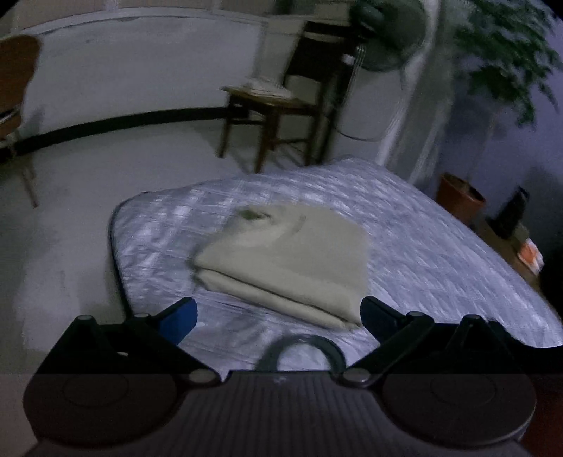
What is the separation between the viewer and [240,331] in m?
0.227

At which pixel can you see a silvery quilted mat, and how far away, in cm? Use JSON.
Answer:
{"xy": [439, 246], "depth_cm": 41.7}

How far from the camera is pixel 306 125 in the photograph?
4.696 ft

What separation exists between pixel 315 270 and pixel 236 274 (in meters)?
0.072

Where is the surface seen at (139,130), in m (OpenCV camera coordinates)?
(-1.082, -0.865, 1.728)

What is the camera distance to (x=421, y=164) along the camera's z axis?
100.6 cm

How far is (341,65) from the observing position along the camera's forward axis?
0.868 m

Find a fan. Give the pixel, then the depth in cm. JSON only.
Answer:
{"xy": [387, 38], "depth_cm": 73.4}

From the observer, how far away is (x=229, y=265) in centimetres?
24.0

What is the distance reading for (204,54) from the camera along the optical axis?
1.688 m

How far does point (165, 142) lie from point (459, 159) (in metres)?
1.805

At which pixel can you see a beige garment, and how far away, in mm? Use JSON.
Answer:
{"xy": [285, 260], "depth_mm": 247}

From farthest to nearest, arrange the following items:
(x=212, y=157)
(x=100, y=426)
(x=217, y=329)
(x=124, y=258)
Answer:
(x=212, y=157)
(x=124, y=258)
(x=217, y=329)
(x=100, y=426)

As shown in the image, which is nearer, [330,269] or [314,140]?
[330,269]

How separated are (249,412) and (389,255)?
356 mm

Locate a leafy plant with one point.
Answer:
(503, 59)

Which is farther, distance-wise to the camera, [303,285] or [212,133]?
[212,133]

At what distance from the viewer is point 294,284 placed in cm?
22.9

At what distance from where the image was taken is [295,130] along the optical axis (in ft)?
5.027

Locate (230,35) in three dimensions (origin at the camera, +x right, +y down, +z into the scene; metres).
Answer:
(-0.404, -1.713, 1.681)

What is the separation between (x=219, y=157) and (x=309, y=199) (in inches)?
48.31

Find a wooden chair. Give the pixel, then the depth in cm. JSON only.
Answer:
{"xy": [271, 105], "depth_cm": 103.4}

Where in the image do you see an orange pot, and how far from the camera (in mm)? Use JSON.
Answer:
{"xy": [461, 196], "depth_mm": 833}
